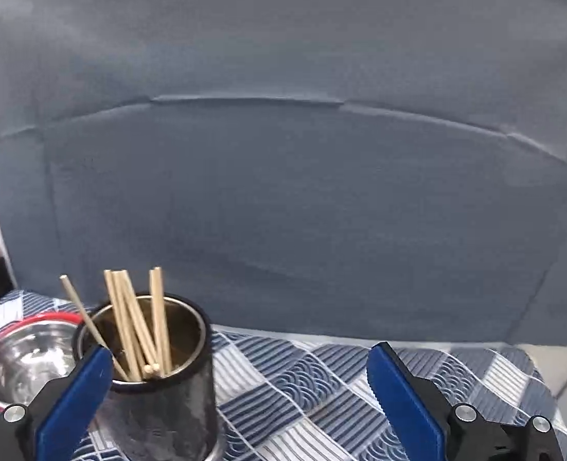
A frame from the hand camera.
| far object the point at (76, 142) vs the table seen at (314, 456) | point at (76, 142) |
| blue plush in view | no |
| can see the chopsticks | yes |
| can see the steel cup | yes |
